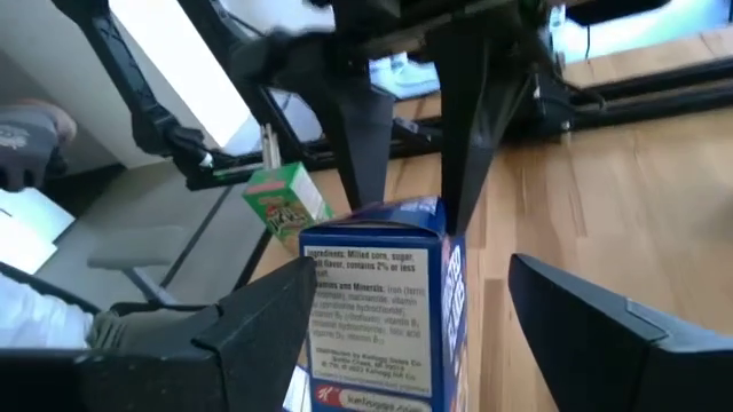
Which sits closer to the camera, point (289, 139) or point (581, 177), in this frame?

point (581, 177)

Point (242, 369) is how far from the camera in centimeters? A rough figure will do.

7 cm

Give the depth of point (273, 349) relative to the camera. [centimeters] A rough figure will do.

8 cm

